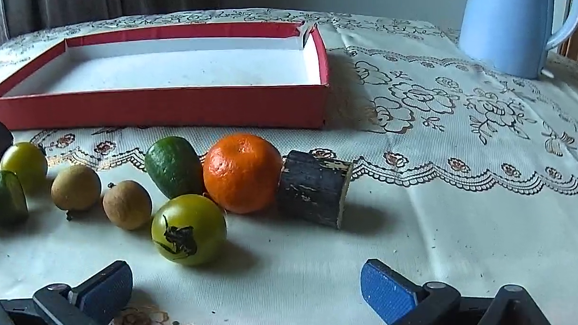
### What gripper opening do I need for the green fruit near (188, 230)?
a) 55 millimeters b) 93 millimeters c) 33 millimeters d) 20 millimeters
c) 33 millimeters

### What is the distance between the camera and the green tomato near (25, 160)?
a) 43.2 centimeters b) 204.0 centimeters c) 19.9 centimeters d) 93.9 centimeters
c) 19.9 centimeters

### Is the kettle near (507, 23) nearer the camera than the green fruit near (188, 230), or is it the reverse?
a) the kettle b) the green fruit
b) the green fruit

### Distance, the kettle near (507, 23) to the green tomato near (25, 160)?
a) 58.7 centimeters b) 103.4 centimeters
a) 58.7 centimeters

